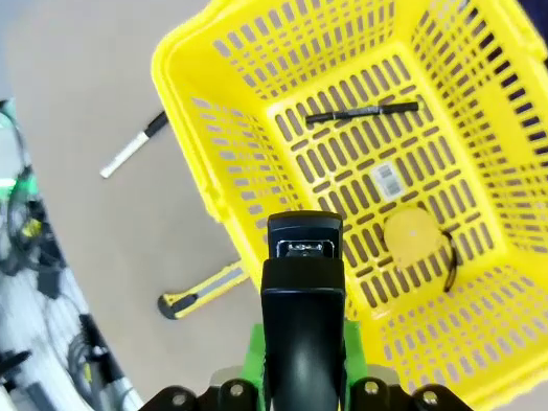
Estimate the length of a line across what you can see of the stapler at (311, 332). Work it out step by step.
Actual size: about 2.5 cm
Endpoints: (265, 333), (343, 332)
Size in pixels = sqrt((343 - 265)^2 + (333 - 332)^2) = 78 px
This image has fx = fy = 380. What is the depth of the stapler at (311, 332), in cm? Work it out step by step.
Distance = focal length * actual size / size in pixels = 380 * 2.5 / 78 = 12.2 cm
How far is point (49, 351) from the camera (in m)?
0.686
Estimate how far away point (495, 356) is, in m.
0.267
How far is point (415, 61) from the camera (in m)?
0.388
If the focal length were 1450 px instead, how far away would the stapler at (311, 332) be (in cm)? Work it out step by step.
Distance = focal length * actual size / size in pixels = 1450 * 2.5 / 78 = 46.5 cm
